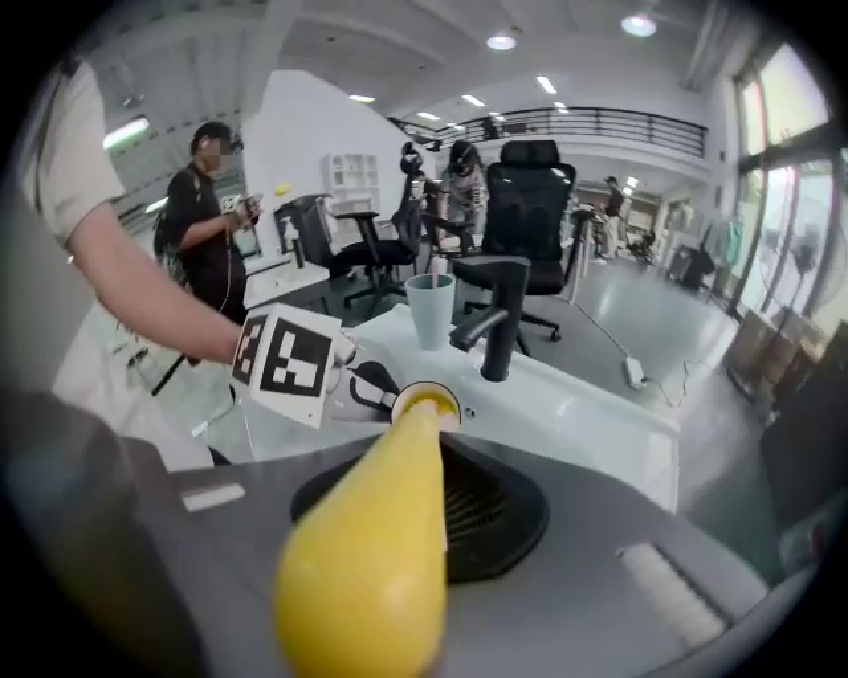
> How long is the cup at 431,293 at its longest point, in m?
0.128 m
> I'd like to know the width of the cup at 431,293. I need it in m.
0.066 m
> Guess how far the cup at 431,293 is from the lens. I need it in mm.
285 mm
